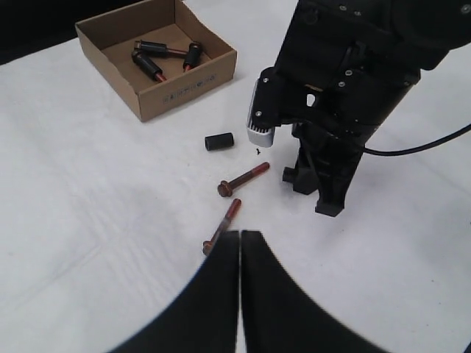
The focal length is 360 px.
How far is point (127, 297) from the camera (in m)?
0.343
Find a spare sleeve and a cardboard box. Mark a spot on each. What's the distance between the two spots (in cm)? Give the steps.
Spare sleeve: at (218, 142), depth ≈ 43.7 cm
Cardboard box: at (188, 84), depth ≈ 45.5 cm
Difference in the image plane ≈ 8.4 cm
Depth difference = 45.5 − 43.7 = 1.8 cm
Distance = √(difference in the image plane² + depth difference²) = √(8.4² + 1.8²) = 8.6 cm
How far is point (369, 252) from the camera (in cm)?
39.9
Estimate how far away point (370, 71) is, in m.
0.252
